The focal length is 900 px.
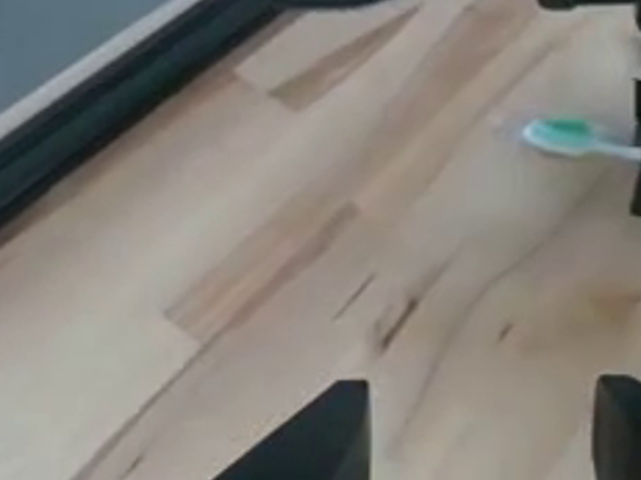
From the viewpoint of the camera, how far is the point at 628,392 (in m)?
0.10

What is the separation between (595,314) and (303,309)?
120mm

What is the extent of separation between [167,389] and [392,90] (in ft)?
0.60

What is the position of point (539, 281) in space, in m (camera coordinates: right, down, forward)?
(0.092, 0.017, 0.370)

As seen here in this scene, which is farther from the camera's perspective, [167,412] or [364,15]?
[364,15]

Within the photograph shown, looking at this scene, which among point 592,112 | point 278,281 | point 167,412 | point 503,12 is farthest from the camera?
point 503,12

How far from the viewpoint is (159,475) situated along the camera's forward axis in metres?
0.31

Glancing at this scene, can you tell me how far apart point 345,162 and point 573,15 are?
0.548 ft

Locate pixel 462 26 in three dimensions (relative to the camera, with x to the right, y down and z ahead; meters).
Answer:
(0.073, -0.109, 0.457)

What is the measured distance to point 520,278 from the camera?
37.0 cm

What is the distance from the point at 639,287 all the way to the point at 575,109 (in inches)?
4.05

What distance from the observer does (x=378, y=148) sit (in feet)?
1.33

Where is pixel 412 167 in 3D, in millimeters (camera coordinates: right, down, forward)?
(42, -32, 401)

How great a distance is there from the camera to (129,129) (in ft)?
1.31

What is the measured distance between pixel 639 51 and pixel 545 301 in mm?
173

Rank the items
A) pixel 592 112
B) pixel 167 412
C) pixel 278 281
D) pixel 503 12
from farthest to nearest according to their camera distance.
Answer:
pixel 503 12, pixel 592 112, pixel 278 281, pixel 167 412

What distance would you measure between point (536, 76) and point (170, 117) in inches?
7.05

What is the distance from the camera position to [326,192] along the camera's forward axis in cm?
38.9

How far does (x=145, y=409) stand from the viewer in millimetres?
326

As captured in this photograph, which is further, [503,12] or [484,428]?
[503,12]

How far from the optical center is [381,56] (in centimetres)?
44.0

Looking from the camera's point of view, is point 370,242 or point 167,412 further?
point 370,242

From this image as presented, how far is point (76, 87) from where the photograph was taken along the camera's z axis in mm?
389
